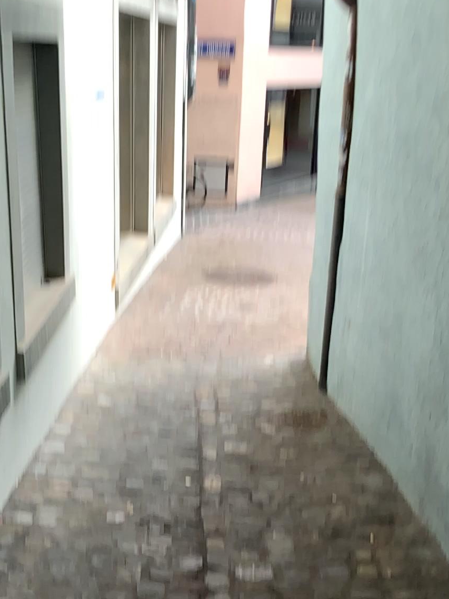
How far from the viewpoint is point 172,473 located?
3.58m

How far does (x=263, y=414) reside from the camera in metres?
4.22

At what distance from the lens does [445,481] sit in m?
2.98

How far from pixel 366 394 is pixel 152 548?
1.46 metres

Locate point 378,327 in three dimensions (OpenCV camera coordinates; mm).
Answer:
(702, 129, 3854)

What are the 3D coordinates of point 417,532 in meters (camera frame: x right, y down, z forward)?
(0.74, 0.89, 3.18)

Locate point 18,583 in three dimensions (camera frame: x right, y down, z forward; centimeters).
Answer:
(-66, 92, 264)

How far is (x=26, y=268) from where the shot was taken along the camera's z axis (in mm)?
3647

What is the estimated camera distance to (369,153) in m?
3.90

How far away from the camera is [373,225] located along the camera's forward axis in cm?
390

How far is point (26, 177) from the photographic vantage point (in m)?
3.75

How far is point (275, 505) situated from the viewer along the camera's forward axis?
334cm

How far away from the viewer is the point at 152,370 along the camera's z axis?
4723mm
